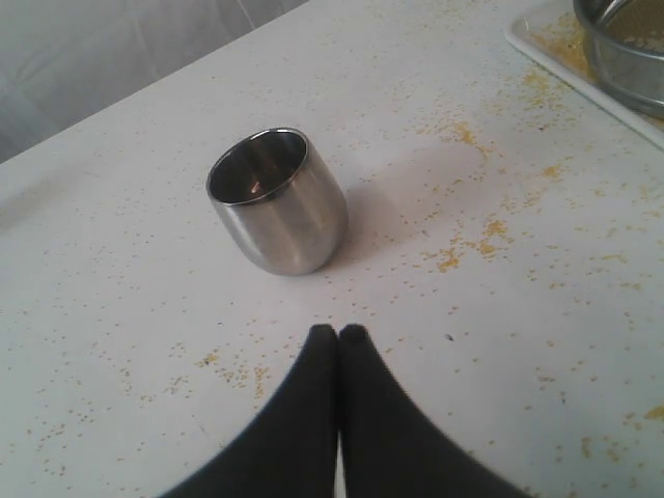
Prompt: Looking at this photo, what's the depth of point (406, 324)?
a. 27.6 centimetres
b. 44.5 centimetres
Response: a

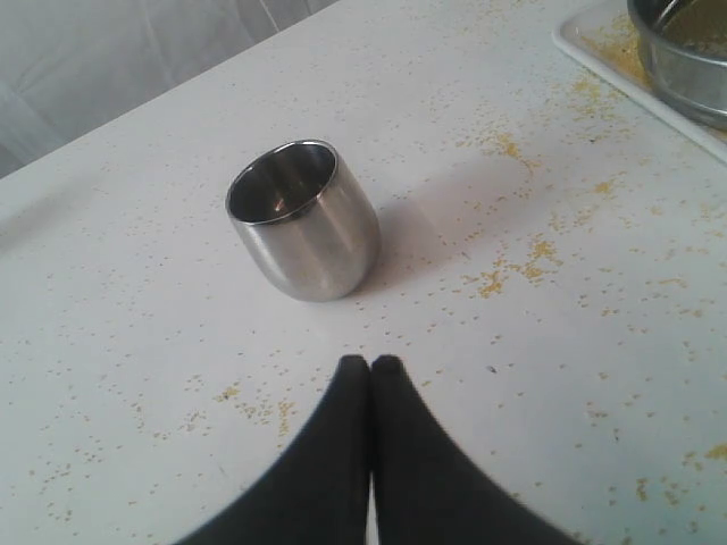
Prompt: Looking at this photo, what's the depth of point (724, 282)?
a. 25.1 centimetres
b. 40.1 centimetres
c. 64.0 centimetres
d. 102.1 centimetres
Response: a

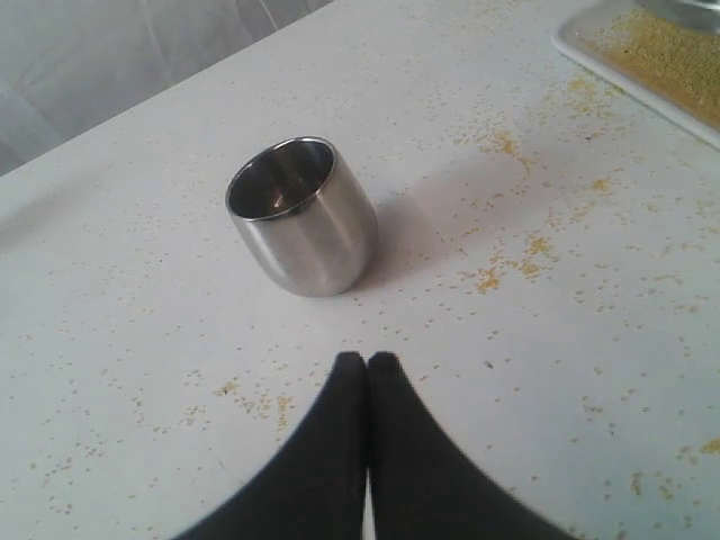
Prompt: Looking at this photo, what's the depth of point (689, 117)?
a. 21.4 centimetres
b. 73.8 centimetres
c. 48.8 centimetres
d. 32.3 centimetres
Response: d

